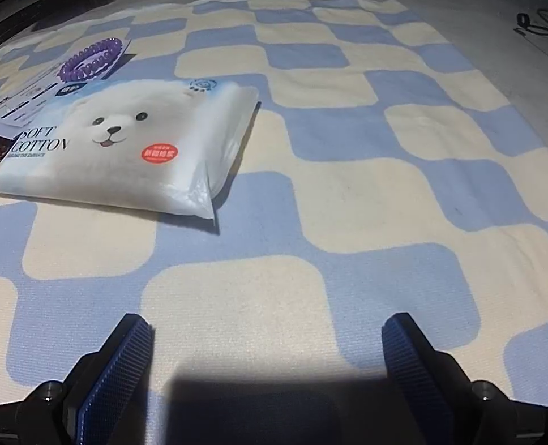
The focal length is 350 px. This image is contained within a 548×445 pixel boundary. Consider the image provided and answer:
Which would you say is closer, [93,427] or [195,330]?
[93,427]

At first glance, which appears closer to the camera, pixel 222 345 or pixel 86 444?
pixel 86 444

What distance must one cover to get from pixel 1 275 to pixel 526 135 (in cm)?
30.5

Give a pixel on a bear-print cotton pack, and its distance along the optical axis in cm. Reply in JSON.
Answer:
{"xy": [126, 144], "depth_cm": 14.0}

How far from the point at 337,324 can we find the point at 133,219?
92 mm

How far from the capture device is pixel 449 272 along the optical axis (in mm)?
124

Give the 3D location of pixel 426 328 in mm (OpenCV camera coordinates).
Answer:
(54, 37, 111)

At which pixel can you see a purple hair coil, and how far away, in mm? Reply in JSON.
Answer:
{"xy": [92, 60], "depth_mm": 232}

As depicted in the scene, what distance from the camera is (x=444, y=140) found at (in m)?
0.172

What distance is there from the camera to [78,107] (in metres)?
0.160

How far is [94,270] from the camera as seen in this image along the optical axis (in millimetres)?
124

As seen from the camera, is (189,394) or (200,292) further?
(200,292)

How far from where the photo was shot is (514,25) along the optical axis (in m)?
0.367

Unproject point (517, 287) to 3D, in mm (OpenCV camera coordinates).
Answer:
(101, 26, 118)

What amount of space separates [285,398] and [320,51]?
0.742ft

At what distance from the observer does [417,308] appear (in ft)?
0.379

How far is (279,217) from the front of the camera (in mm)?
140

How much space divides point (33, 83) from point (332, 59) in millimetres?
246

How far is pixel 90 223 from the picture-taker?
13.8 cm
